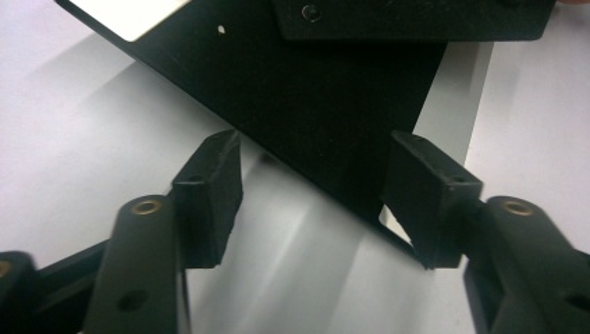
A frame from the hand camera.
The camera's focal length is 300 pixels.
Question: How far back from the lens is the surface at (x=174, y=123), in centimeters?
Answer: Looks like 11.9 centimeters.

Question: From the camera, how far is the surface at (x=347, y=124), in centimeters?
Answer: It's about 11.3 centimeters away.

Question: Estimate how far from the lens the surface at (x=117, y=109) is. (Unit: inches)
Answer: Close to 4.6 inches.

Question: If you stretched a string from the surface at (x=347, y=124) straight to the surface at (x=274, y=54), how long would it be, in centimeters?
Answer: Roughly 3.9 centimeters.

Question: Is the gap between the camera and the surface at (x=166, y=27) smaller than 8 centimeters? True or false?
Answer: False.

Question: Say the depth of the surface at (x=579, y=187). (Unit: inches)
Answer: Around 6.0 inches.

